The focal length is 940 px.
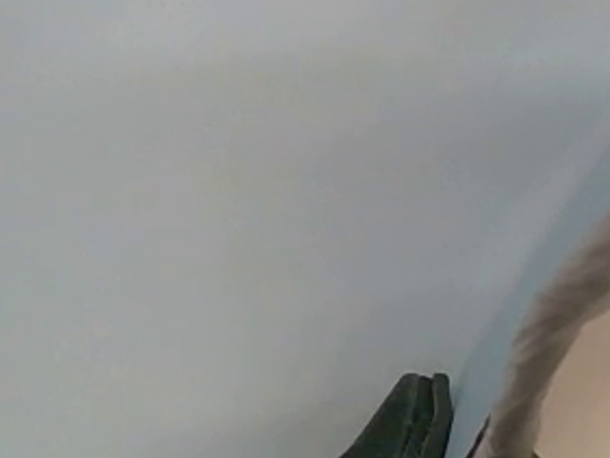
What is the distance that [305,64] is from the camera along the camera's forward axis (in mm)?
273

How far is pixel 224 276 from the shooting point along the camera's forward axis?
27.2cm

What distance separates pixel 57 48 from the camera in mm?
273

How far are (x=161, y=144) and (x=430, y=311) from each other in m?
0.088

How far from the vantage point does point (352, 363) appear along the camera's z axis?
26.9cm

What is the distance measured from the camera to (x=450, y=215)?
0.268 meters

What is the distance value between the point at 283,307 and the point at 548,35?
0.361 ft

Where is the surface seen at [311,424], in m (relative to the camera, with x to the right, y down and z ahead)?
(0.003, 0.055, 0.268)

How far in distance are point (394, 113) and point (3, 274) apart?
114 millimetres

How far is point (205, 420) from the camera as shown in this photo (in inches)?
10.61

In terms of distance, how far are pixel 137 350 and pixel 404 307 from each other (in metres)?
0.074

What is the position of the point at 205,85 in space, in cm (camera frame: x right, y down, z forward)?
(-2.6, -4.0, 27.3)

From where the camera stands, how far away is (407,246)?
27.0 centimetres

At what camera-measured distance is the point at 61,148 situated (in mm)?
272

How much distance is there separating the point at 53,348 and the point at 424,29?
136 millimetres

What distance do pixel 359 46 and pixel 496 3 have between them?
42 millimetres

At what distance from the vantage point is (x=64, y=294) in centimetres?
27.2

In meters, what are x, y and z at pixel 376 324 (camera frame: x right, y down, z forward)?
(0.021, 0.027, 0.269)
